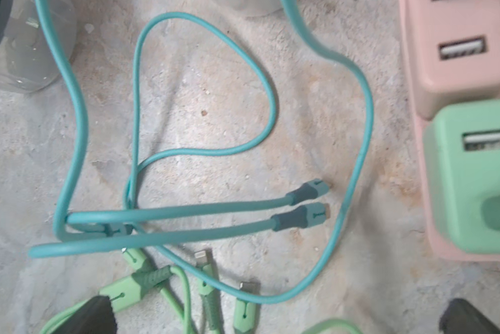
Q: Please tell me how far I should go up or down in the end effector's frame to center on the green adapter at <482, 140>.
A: Up 3.8 cm.
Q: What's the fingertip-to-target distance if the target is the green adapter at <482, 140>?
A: About 7.6 cm.
